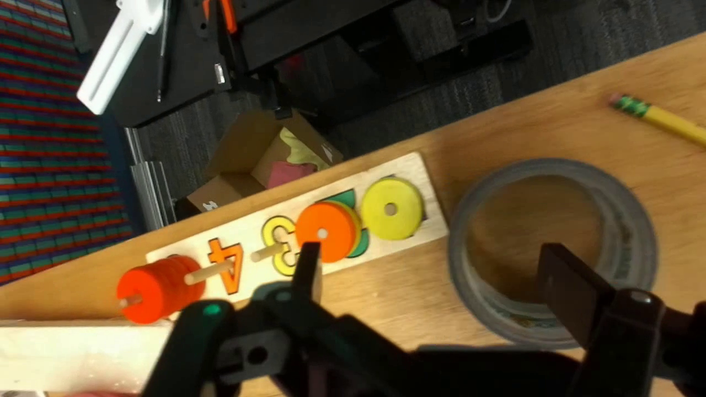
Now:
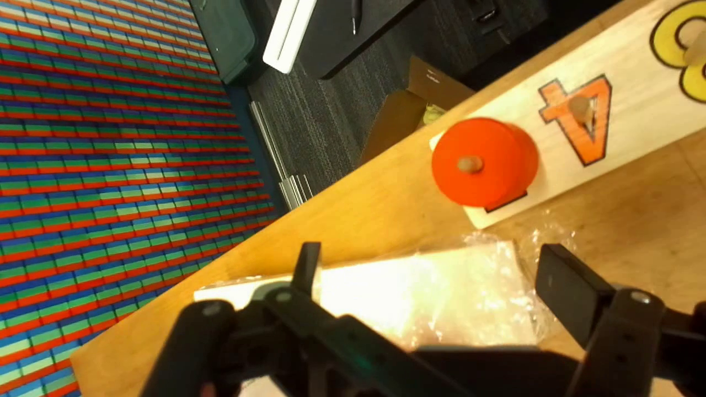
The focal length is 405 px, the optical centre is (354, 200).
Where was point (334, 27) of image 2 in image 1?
[145, 91]
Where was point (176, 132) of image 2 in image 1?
[6, 101]
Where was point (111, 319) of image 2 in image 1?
out of view
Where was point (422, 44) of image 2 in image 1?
[290, 63]
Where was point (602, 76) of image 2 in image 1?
[239, 244]
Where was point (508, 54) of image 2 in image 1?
[360, 93]
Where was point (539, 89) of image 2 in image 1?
[208, 241]
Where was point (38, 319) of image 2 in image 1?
out of view
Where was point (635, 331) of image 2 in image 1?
on the gripper
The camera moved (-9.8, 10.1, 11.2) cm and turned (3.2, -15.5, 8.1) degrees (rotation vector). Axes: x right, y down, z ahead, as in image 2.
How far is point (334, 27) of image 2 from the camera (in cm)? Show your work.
In image 1: (145, 91)
Lens distortion: small
With the camera's turn undone = (145, 91) rotated by (-3.2, 15.5, -8.1) degrees = (261, 144)
Parallax in y = 144 − 27 = 117 px
Pixels from centre = 144 − 200 = -56 px
Depth = (focal length × move down − pixels from centre × move ahead) / parallax = (405 × 10.1 − (-56) × 11.2) / 117 = (4090.5 − (-627.2)) / 117 = 4717.7 / 117 = 40.3 cm
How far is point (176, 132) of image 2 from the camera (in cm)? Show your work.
In image 1: (6, 101)
Lens distortion: small
With the camera's turn undone = (6, 101) rotated by (-3.2, 15.5, -8.1) degrees = (159, 173)
Parallax in y = 173 − 132 = 41 px
Pixels from centre = 173 − 200 = -27 px
Depth = (focal length × move down − pixels from centre × move ahead) / parallax = (405 × 10.1 − (-27) × 11.2) / 41 = (4090.5 − (-302.4)) / 41 = 4392.9 / 41 = 107.1 cm
